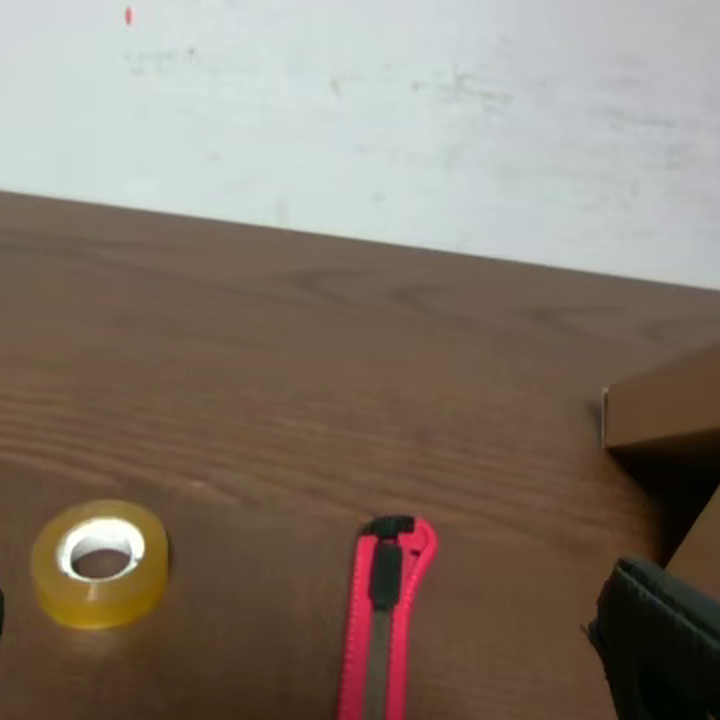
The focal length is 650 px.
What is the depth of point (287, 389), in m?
0.413
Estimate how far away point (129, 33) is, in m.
0.536
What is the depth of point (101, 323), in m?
0.456
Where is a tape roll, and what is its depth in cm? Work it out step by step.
Pixel: (93, 603)
Edge pixels: (32, 573), (166, 556)
Span in pixels = sqrt((166 - 32)^2 + (573 - 556)^2) = 135 px
Real span: about 5.5 cm
Distance = focal length * real span / span in pixels = 650 * 5.5 / 135 = 26.5 cm
